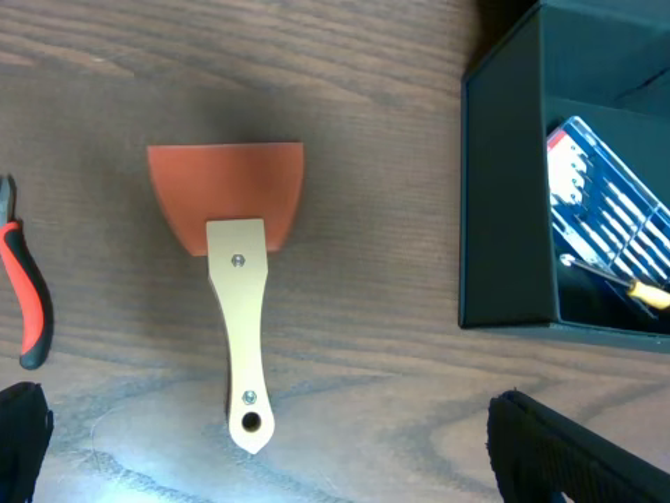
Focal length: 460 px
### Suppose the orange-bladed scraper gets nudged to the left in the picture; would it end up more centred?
No

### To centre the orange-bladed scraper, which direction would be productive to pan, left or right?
Left

